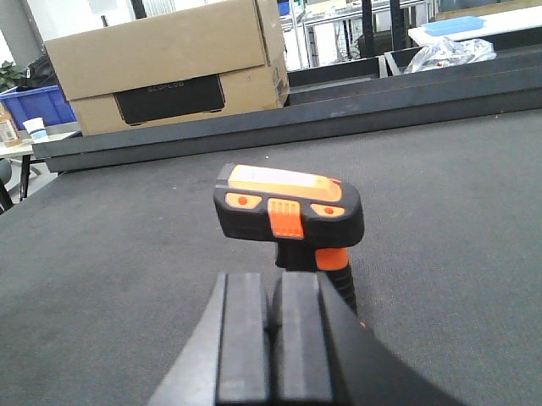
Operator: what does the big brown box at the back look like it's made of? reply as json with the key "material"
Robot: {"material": "cardboard"}
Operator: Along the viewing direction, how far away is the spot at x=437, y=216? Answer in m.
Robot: 0.538 m
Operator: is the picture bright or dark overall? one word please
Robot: bright
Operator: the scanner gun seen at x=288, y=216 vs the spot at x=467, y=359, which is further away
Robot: the spot at x=467, y=359
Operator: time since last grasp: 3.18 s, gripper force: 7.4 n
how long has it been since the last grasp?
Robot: it's been 3.18 s since the last grasp.
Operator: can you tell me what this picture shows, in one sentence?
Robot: a black and orange handheld device sits on a dark grey surface in front of the gripper, with a big cardboard box and some clutter in the background.
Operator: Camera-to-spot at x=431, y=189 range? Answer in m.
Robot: 0.602 m
